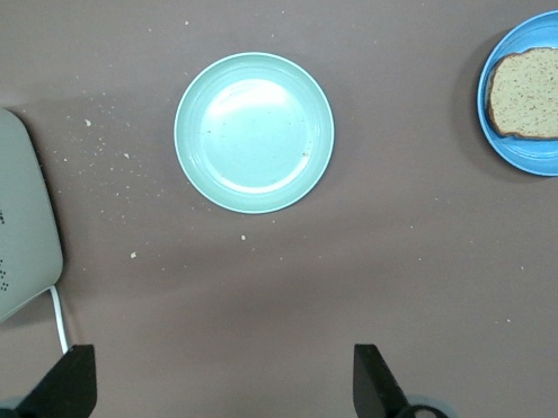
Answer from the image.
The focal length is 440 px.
My fingers need to get to the blue plate at column 254, row 118. Left or right, up or down, forward or back, by how much each? Roughly is fine. Spell it out.
Right by one centimetre, up by twelve centimetres, forward by forty centimetres

